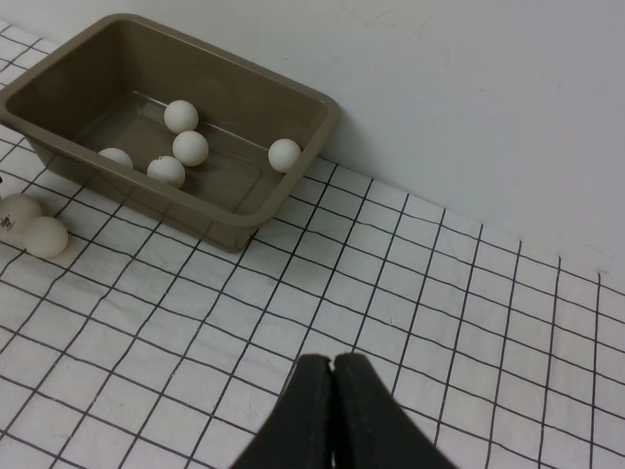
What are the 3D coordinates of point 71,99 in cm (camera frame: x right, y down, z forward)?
(-27.1, -15.2, 67.2)

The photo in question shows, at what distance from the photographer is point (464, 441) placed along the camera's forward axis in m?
0.534

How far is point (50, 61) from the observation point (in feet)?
2.080

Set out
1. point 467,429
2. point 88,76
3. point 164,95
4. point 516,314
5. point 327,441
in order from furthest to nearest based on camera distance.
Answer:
point 164,95
point 88,76
point 516,314
point 467,429
point 327,441

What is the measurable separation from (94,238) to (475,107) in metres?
0.415

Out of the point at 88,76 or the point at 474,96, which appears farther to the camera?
the point at 88,76

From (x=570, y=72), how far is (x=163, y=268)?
43.3 cm

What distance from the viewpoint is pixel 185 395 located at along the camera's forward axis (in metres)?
0.518

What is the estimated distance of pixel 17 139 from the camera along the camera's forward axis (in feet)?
2.216

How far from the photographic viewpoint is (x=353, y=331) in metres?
0.589

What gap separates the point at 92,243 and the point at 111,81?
0.228 meters

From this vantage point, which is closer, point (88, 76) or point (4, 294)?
point (4, 294)

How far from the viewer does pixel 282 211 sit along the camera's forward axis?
675 mm

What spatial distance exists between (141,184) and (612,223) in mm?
494

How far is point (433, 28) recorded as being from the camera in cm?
57.4

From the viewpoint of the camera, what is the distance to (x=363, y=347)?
578 millimetres

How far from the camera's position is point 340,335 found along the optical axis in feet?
1.913

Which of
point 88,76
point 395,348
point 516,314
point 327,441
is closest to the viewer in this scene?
point 327,441

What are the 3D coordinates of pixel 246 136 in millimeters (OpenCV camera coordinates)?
(-82, -122, 737)

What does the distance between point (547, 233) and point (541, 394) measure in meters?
0.197

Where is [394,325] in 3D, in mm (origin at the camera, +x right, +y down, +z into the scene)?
(83, 93, 601)

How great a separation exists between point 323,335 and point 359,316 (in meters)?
0.046

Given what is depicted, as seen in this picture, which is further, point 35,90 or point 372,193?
point 372,193
